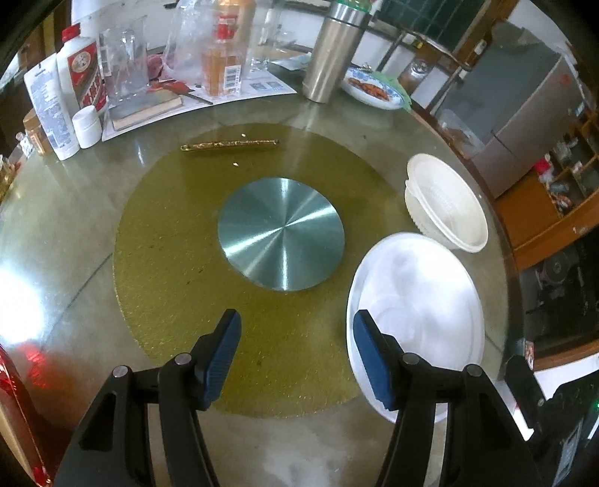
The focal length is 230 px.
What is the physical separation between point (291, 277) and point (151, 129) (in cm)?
25.6

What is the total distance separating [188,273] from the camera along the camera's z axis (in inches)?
6.72

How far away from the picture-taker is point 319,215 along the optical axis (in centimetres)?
22.0

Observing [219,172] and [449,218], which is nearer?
[219,172]

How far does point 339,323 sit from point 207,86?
348 millimetres

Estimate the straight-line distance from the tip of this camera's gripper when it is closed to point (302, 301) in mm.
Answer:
59

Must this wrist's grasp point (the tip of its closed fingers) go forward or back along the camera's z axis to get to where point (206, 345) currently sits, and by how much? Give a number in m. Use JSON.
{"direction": "back", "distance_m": 0.049}

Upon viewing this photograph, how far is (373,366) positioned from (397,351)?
0.040 ft

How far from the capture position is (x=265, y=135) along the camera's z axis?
0.25 meters

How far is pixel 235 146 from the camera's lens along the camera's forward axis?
0.768 feet

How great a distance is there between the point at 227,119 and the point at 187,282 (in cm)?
21.5

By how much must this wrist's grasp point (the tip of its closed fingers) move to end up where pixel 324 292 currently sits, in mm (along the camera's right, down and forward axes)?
(24, 0, 66)

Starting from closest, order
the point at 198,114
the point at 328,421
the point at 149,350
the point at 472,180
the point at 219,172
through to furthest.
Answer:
the point at 149,350, the point at 328,421, the point at 219,172, the point at 198,114, the point at 472,180

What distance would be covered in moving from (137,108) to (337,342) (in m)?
0.38

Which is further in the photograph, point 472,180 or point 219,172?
point 472,180

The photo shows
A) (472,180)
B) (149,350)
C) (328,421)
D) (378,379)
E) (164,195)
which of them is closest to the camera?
(378,379)

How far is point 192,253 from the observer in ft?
0.58

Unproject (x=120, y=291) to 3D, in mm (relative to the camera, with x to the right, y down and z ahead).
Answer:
(-146, 32, 148)

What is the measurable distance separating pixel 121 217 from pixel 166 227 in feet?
0.18

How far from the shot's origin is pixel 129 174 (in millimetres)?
196

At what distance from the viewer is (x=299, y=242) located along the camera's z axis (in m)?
0.20

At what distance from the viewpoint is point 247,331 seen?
168mm

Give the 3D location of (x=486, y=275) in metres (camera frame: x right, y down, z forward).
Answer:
(0.325, 0.038, 0.297)

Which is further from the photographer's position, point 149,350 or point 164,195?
point 164,195

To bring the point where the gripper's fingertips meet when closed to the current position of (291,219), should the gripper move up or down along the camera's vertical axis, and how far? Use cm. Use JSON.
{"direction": "up", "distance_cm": 6.5}

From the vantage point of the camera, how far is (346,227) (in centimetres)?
22.8

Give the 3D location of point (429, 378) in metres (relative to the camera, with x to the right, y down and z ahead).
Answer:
(0.046, 0.044, 0.062)
